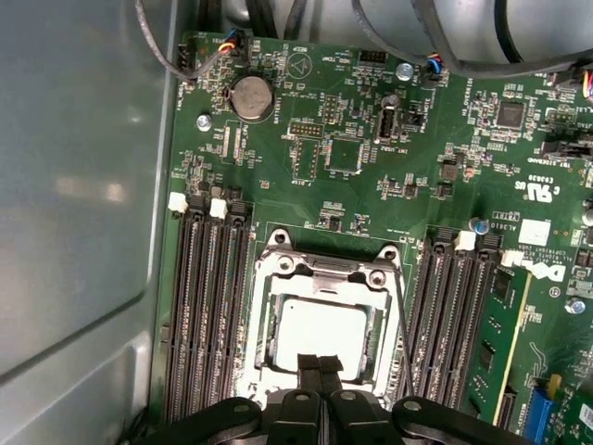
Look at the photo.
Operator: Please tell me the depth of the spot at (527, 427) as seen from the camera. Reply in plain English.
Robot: It's roughly 0.186 metres from the lens.
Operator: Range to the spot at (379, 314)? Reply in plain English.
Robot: The camera is 0.186 metres from the spot at (379, 314).
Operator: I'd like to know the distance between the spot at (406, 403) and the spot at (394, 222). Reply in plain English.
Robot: Best guess: 0.093 metres.
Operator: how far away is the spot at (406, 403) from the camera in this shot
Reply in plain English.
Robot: Roughly 0.107 metres from the viewpoint.
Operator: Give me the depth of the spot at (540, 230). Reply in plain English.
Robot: Roughly 0.175 metres from the viewpoint.
